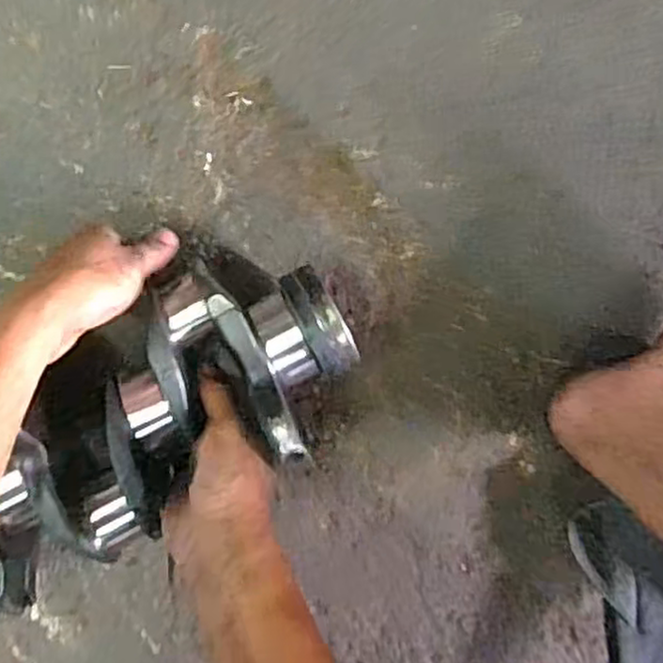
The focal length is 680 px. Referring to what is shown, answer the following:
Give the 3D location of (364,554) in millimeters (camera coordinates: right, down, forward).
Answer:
(22, 162, 601)

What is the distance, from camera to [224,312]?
1.503 feet

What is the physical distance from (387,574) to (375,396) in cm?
13.5

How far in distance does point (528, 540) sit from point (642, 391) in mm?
161

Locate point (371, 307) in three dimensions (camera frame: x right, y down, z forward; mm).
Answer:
(31, -27, 574)

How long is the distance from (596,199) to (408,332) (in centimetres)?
19.8

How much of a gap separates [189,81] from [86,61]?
0.093m

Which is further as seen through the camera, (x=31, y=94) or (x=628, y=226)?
(x=628, y=226)

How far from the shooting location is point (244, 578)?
0.421 m

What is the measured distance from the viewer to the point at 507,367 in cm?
60.1

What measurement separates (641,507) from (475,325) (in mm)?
165

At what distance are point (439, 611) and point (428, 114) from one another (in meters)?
0.395

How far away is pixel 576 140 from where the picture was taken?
0.575 metres

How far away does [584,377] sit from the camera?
0.554 meters

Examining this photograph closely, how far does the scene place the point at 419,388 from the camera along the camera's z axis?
592mm

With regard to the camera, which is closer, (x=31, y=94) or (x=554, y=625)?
(x=31, y=94)

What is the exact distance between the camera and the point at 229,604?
1.352ft

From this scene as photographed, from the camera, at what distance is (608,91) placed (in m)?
0.570

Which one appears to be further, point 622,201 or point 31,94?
point 622,201

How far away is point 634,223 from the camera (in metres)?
0.599

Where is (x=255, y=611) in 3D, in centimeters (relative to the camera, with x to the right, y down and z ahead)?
(-4.3, 13.9, 40.8)
